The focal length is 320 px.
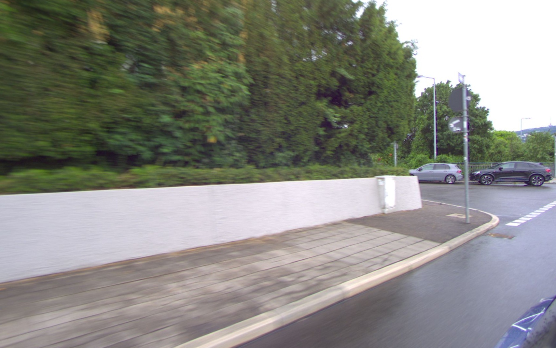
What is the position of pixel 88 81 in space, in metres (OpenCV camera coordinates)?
(-2.85, -1.34, 4.69)

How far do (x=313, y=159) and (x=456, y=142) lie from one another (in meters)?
23.9

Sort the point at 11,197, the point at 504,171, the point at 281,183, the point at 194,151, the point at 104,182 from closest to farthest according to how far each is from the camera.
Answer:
1. the point at 11,197
2. the point at 104,182
3. the point at 194,151
4. the point at 281,183
5. the point at 504,171

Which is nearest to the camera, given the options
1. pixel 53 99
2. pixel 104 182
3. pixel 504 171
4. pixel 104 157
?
pixel 53 99

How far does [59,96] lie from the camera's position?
4191 mm

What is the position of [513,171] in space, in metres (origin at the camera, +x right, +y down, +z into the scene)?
(15.38, -0.16, 21.86)

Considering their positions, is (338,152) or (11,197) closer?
(11,197)

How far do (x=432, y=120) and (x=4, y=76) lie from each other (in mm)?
29993

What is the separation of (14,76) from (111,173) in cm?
173

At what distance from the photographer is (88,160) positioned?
203 inches

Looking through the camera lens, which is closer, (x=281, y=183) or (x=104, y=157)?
(x=104, y=157)

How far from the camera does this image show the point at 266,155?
742 cm

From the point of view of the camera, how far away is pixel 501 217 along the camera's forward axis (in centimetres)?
923

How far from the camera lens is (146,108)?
4.96 metres

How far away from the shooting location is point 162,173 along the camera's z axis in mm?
5273

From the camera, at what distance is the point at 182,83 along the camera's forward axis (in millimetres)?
5286

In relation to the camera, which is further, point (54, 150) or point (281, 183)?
point (281, 183)

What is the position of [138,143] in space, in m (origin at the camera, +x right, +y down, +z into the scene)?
(-2.34, -0.50, 5.32)

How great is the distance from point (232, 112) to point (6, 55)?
11.5ft

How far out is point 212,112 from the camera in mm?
5763

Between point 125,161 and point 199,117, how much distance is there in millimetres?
1504

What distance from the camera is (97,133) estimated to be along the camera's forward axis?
466cm

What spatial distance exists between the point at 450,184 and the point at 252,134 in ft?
61.7
